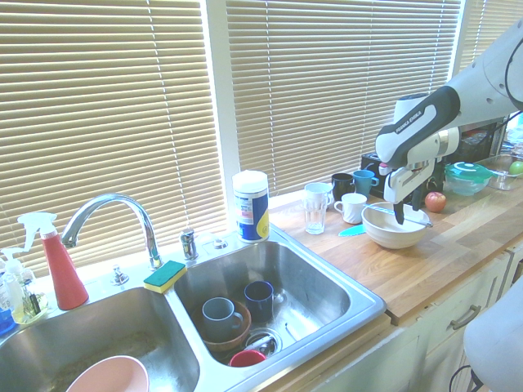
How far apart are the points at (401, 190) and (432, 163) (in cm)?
15.2
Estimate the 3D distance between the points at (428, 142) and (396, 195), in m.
0.177
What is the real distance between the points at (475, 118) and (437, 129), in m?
0.058
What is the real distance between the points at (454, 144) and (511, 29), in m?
0.288
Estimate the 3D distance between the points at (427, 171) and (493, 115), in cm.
39.4
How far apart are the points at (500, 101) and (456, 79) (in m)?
0.076
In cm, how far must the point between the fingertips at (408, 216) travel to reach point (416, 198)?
5.5
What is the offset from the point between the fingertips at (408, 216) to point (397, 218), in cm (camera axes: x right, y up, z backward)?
-4.5, -0.5, 3.2
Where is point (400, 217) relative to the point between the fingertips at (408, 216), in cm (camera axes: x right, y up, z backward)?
-4.1, -0.2, 4.4
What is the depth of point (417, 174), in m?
0.850
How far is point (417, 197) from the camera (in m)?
0.913
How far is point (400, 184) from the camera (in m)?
0.800
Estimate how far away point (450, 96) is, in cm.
51.2
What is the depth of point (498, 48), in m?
0.440
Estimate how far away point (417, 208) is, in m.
0.932
